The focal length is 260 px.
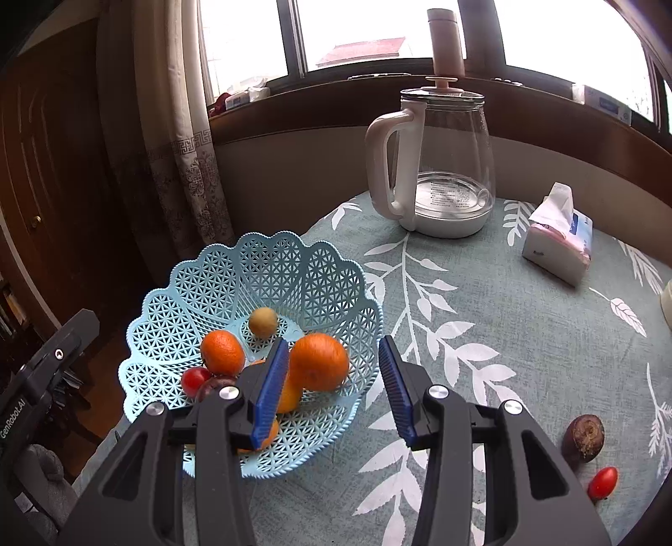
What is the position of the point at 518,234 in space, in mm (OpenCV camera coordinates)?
(262, -61, 296)

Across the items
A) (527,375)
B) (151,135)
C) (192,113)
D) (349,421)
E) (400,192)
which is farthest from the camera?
(151,135)

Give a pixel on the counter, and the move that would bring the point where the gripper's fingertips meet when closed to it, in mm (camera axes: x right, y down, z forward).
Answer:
(504, 336), offset (151, 16, 60)

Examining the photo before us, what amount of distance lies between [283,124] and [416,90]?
461 mm

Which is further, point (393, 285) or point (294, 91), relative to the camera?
point (294, 91)

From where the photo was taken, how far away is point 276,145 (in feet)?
2.151

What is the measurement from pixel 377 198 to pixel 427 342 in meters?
0.173

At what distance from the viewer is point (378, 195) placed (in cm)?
28.7

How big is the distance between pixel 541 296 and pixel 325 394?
0.781 feet

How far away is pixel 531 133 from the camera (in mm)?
320

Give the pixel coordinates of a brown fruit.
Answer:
[584,437]

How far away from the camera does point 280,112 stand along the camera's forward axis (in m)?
0.581

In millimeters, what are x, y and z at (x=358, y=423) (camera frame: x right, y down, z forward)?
(18, 105, 164)

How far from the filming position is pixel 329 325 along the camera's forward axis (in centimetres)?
21.2

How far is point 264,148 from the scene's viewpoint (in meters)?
0.680

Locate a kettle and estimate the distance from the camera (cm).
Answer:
(437, 168), 28.0 cm

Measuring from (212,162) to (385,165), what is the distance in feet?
2.303

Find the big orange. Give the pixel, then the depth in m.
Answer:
[319,361], 0.153 m

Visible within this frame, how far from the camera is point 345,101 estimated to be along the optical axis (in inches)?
19.11

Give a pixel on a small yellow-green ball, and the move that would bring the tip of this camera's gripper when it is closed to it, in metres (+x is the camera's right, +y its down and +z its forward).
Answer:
(263, 321), offset (-0.062, 0.002, 0.085)

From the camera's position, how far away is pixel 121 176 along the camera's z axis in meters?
0.927

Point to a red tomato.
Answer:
(195, 380)

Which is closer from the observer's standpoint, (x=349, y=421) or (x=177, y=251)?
(x=349, y=421)
